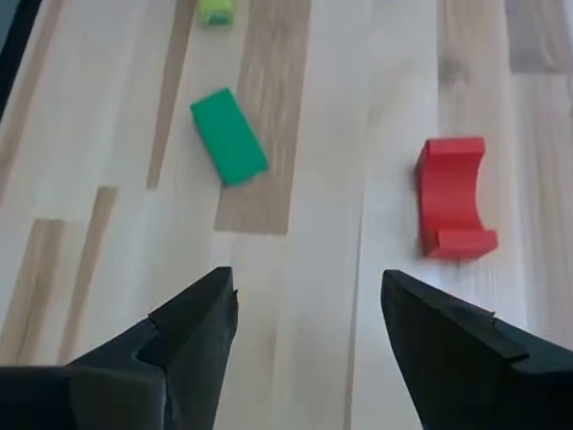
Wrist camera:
Which is the more faraway one, pixel <424, 324> or pixel <294, 408>?
[A] pixel <294, 408>
[B] pixel <424, 324>
=> A
Find the real distance, not the image one, between pixel <474, 277> and pixel <474, 78>.
[A] 13 centimeters
[B] 1 centimeter
[C] 3 centimeters
[D] 6 centimeters
=> A
If you measured from the camera, would pixel <379, 198> or pixel <402, 392> be closer?
[A] pixel <402, 392>
[B] pixel <379, 198>
=> A
How far is pixel <424, 324> away from pixel <379, 198>?
[A] 11 centimeters
[B] 16 centimeters
=> B
Give me the depth of pixel <563, 287>.
[A] 89 centimeters
[B] 10 centimeters
[C] 21 centimeters
[D] 43 centimeters
=> C
Please report the distance between the lens and pixel <474, 277>.
[A] 22 centimeters
[B] 51 centimeters
[C] 33 centimeters
[D] 79 centimeters
=> A
How far apart are pixel <563, 287> and pixel <402, 392> in real space, point to point?
[A] 10 centimeters
[B] 7 centimeters
=> A
